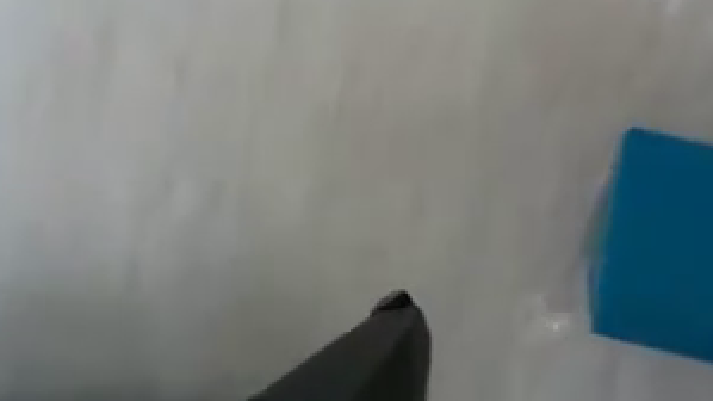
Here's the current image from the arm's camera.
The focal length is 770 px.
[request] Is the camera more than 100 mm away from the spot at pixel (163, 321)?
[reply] yes
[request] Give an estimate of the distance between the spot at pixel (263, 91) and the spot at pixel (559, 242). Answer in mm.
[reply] Straight line: 58 mm.
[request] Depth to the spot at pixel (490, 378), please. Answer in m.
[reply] Roughly 0.140 m.
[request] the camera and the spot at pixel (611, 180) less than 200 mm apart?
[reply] yes
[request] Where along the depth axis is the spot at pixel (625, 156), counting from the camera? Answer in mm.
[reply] Roughly 117 mm.
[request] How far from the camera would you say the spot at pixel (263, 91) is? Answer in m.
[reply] I'd estimate 0.139 m.
